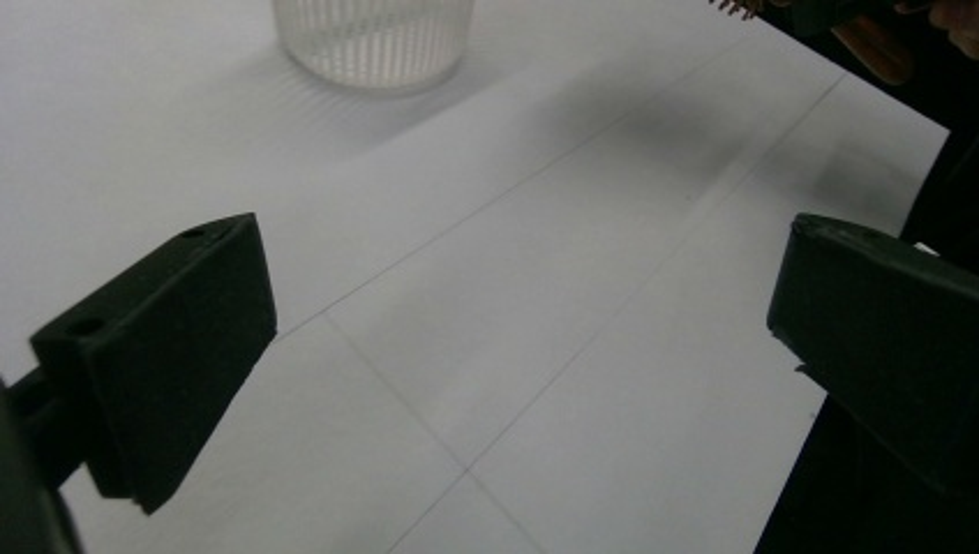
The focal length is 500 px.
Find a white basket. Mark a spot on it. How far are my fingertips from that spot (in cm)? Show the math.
Where the fingertips would meet: at (511, 255), depth ≈ 10.8 cm
White basket: at (372, 42), depth ≈ 28.0 cm
Forward = object depth - fingertip depth = 28.0 - 10.8 = 17.2 cm
Right of the fingertips ≈ -7.0 cm
Down from the fingertips ≈ -12.7 cm
Straight-line distance = sqrt(forward^2 + right^2 + down^2) = sqrt(17.2^2 + (-7.0)^2 + (-12.7)^2) = 22.5 cm
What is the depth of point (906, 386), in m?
0.066
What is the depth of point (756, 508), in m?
0.221
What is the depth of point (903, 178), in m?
0.419
